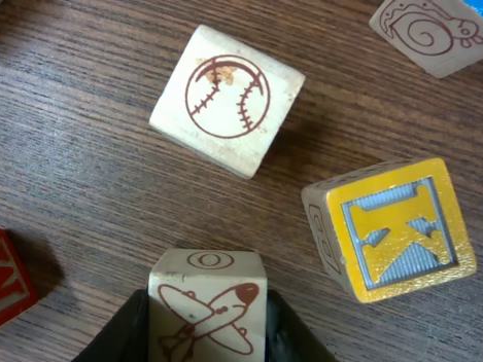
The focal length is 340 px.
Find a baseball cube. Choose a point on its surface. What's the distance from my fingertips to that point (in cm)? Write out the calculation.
Where the fingertips would meet: at (207, 306), depth ≈ 9.5 cm
Baseball cube: at (228, 98), depth ≈ 8.2 cm
Forward = object depth - fingertip depth = 8.2 - 9.5 = -1.3 cm
Right of the fingertips ≈ 0.5 cm
Down from the fingertips ≈ -5.6 cm
Distance = √(forward² + right² + down²) = √((-1.3)² + 0.5² + (-5.6)²) = 5.8 cm
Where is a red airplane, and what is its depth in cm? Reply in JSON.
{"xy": [210, 308], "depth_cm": 8.3}
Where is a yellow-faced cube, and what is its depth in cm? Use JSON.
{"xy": [392, 226], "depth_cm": 8.0}
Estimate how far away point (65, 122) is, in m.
0.12
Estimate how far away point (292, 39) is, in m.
0.11
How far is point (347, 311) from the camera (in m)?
0.11
